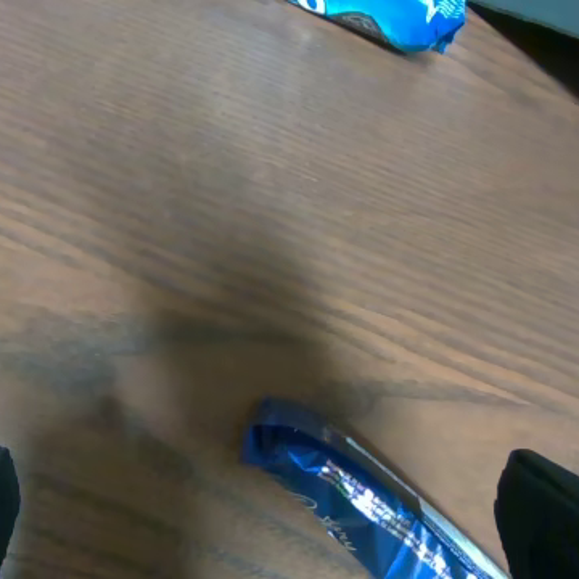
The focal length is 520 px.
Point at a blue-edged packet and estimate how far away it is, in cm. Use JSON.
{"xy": [380, 520], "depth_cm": 18.0}
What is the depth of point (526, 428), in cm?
22.5
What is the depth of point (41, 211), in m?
0.21
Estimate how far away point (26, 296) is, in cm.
19.6
